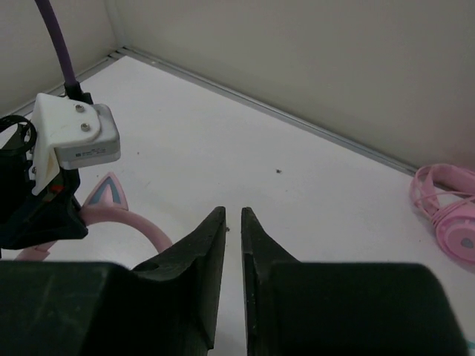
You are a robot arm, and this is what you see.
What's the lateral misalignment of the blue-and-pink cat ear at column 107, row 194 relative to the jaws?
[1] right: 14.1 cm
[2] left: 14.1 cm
2
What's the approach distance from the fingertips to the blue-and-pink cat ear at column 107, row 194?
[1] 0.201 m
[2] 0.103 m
2
